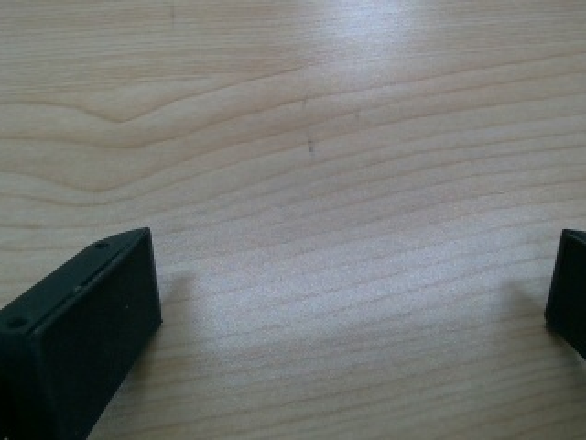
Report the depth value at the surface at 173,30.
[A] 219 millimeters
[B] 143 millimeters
B

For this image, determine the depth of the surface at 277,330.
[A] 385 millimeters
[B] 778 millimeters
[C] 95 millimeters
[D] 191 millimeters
C

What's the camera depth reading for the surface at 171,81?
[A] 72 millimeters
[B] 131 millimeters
B

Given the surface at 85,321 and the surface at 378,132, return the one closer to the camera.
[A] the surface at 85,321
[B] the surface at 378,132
A

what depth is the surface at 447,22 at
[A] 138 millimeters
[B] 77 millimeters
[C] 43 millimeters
A

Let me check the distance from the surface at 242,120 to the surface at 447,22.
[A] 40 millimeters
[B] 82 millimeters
B

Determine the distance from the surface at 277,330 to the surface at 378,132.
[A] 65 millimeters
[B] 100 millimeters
A

